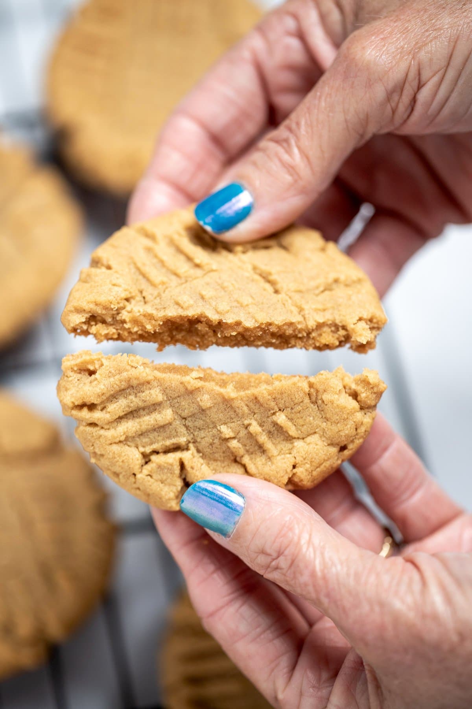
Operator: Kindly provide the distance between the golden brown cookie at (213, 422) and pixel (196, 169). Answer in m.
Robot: 0.08
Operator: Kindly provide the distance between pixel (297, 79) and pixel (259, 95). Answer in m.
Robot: 0.01
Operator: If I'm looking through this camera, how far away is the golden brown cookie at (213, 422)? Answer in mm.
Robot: 211
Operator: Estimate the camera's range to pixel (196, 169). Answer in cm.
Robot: 26
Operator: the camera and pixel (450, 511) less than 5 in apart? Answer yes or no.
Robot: no
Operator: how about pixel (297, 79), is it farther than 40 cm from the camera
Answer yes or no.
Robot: no
